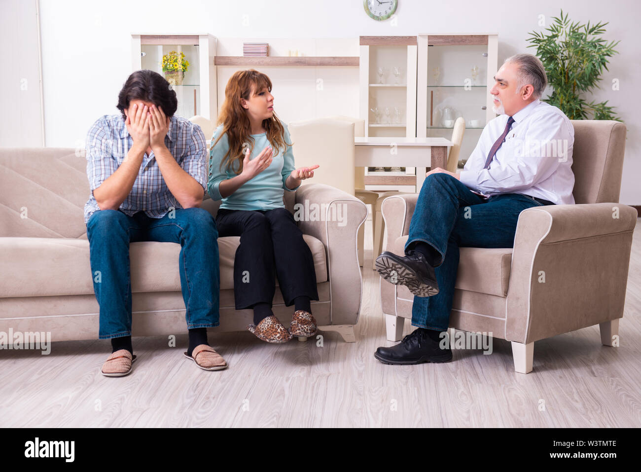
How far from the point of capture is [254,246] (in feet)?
6.71

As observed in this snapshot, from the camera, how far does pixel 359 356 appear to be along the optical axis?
2.11 m

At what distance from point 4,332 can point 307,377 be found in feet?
3.36

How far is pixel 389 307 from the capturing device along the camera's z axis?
225 centimetres

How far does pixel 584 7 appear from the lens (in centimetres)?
564

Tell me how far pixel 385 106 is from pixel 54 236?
3.81m

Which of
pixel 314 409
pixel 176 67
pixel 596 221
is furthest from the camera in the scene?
pixel 176 67

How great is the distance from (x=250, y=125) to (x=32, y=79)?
427cm

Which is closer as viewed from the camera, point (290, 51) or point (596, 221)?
point (596, 221)

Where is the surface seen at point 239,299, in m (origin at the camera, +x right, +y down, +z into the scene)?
(-0.27, 0.21, 2.02)

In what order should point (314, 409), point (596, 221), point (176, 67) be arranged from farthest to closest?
point (176, 67)
point (596, 221)
point (314, 409)

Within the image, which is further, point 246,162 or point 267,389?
point 246,162

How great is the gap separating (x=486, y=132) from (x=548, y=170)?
364mm

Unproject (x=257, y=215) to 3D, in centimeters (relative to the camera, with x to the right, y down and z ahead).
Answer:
(-22, -7, 217)

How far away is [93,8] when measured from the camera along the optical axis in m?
5.79

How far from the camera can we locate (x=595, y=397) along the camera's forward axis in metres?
1.73

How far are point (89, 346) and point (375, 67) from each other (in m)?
4.07

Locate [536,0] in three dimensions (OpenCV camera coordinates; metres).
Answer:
(2.01, -2.19, 5.64)

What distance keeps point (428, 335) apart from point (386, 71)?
3.95 m

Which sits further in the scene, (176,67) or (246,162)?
(176,67)

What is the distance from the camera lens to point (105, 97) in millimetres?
5922

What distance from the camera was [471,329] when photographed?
6.61ft

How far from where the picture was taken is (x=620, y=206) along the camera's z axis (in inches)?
83.7
